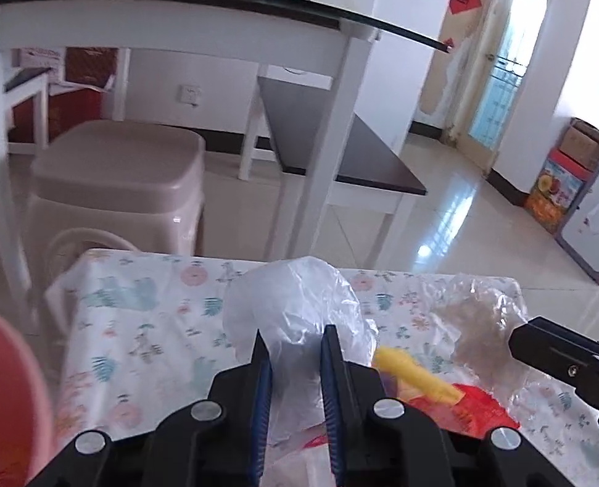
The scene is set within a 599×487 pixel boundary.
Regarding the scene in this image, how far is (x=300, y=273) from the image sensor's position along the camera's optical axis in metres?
0.131

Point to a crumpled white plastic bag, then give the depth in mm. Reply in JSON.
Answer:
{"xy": [295, 307], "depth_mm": 119}

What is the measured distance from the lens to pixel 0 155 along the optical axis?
19.83 inches

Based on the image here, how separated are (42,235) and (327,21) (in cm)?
54.5

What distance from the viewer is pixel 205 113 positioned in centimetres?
170.7

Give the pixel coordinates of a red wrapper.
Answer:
[477, 412]

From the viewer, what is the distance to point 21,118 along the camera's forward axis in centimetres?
130.7

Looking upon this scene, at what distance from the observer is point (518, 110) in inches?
89.01

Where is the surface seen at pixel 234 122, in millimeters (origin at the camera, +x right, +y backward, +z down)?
(-317, -1769, -587)

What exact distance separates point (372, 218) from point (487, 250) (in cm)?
62.0

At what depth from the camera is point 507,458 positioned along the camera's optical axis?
0.058 m

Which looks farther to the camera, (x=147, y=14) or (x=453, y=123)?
(x=453, y=123)

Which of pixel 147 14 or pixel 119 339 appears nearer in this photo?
pixel 119 339

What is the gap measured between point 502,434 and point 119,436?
0.233 metres

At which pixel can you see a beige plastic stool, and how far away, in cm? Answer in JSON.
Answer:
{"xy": [123, 183], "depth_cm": 49.6}

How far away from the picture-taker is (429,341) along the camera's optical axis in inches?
14.22

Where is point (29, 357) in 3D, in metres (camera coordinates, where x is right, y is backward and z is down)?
(-0.177, -0.196, 0.075)

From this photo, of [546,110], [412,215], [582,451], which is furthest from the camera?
[546,110]

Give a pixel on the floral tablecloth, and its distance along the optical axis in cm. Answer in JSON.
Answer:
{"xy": [153, 319], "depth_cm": 30.0}

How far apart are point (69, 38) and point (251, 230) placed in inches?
38.91

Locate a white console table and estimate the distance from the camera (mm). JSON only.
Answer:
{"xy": [178, 16], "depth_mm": 452}

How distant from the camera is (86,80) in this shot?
1320 millimetres
